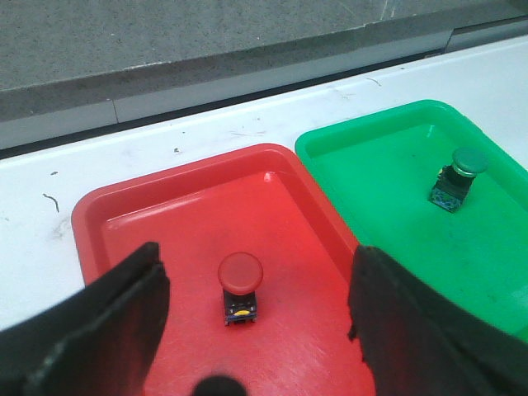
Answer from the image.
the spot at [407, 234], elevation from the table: 0 cm
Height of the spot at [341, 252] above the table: 2 cm
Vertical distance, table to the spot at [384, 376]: 28 cm
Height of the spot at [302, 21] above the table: 9 cm
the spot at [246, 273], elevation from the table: 8 cm
